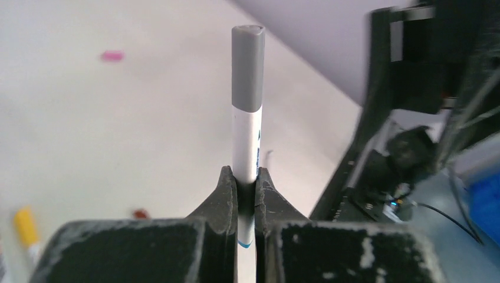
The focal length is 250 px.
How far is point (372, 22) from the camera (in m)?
0.221
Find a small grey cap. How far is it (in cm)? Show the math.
Location: (249, 35)
Opposite edges: (248, 25), (248, 112)
Apparent size = 112 - 25 = 87 px
Real size ≈ 3.1 cm
Distance = focal length * real size / apparent size = 250 * 3.1 / 87 = 8.9 cm
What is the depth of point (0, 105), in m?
0.326
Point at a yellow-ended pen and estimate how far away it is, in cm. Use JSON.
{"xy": [23, 217], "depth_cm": 26.3}
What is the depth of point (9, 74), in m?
0.355
